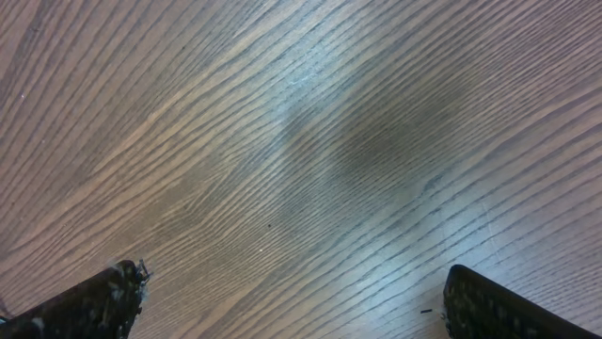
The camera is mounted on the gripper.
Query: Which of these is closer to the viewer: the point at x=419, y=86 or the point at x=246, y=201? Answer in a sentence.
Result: Looking at the point at x=419, y=86 and the point at x=246, y=201, what sits nearer the lens is the point at x=419, y=86.
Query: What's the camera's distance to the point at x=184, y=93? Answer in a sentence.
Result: Looking through the camera, the point at x=184, y=93 is about 0.232m away.
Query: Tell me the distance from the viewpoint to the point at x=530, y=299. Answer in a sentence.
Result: The distance from the camera to the point at x=530, y=299 is 0.232m.
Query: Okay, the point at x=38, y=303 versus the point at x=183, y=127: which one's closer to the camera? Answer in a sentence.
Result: Looking at the point at x=38, y=303 and the point at x=183, y=127, the camera sits closer to the point at x=183, y=127.
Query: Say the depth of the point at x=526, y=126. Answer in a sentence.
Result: Measured from the camera, the point at x=526, y=126 is 0.200m away.
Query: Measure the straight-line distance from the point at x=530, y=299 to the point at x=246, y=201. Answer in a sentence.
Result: The estimated distance from the point at x=246, y=201 to the point at x=530, y=299 is 0.232m.
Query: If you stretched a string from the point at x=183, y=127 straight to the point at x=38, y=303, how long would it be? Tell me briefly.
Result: Straight-line distance, the point at x=183, y=127 to the point at x=38, y=303: 0.269m.
